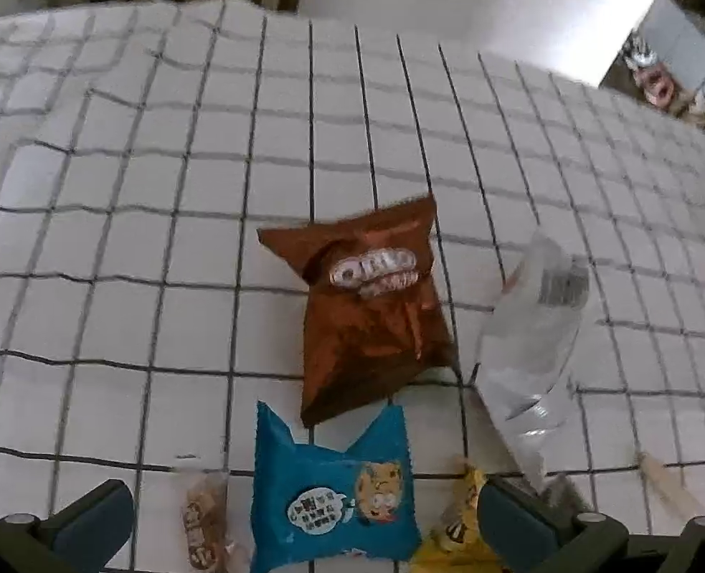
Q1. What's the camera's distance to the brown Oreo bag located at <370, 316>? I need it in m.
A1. 0.235 m

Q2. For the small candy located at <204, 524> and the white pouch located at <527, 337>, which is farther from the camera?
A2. The white pouch

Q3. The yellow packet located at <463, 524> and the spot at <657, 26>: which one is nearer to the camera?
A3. The yellow packet located at <463, 524>

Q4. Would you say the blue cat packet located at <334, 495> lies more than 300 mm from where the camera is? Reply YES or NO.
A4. NO

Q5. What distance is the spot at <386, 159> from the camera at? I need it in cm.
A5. 35.1 cm

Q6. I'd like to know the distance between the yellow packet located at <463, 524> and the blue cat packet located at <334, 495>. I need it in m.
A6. 0.061 m

